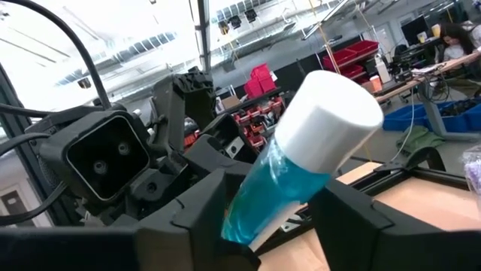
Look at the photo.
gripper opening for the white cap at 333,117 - 2 cm.
